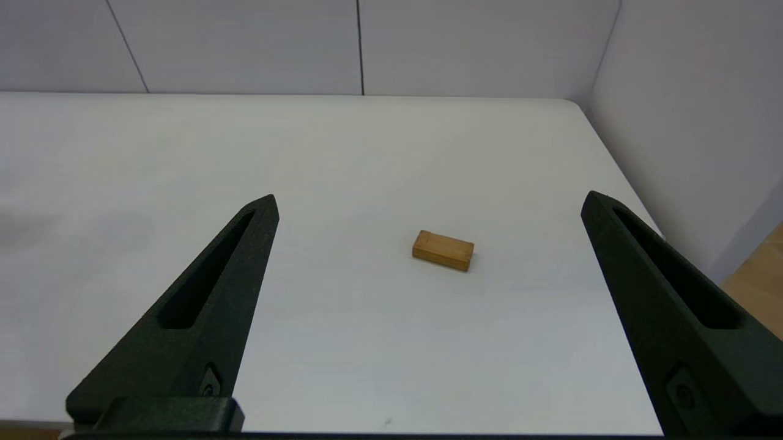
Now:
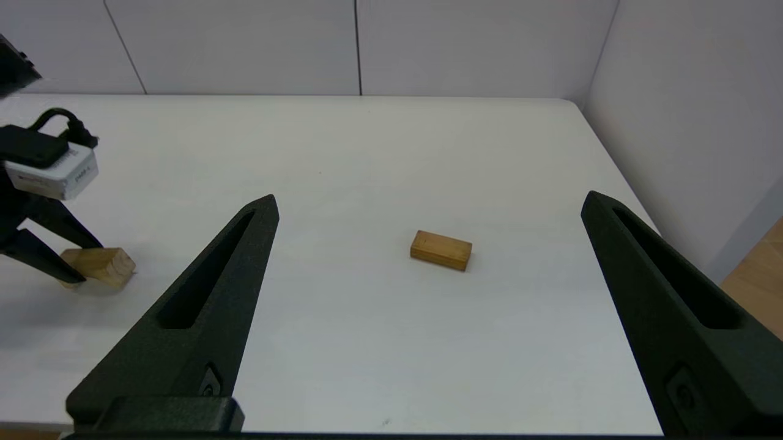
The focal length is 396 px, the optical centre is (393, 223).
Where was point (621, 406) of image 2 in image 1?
[621, 405]
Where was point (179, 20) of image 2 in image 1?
[181, 19]
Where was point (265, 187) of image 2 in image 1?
[265, 185]
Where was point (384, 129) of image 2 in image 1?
[385, 129]
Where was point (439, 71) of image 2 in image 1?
[441, 71]
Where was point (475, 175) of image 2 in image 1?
[476, 175]
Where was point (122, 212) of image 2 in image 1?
[122, 210]
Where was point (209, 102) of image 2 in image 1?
[210, 101]
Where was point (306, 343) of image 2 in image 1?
[306, 341]
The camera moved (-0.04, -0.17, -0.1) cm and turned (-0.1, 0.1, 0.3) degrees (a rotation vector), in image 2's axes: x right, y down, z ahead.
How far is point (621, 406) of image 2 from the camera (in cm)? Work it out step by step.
Same point in image 1: (621, 405)
Lens distortion: small
With the camera's turn undone = (621, 405) rotated by (0.1, -0.1, -0.3) degrees = (621, 403)
Parallax in y = 403 - 406 = -3 px, too small to triangulate
Depth by eye ≈ 27.7 cm
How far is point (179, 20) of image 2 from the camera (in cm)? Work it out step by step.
Same point in image 1: (181, 19)
Lens distortion: small
With the camera's turn undone = (181, 19) rotated by (0.1, -0.1, -0.3) degrees = (179, 19)
Parallax in y = 19 - 20 = -1 px, too small to triangulate
Depth by eye ≈ 59.0 cm
